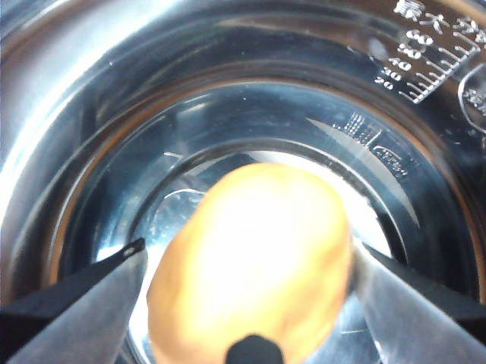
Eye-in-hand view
**Question:** Give the straight-line distance between the orange-brown potato located at (257, 265) and the tool tip. No need to be exact.
**Answer:** 0.04 metres

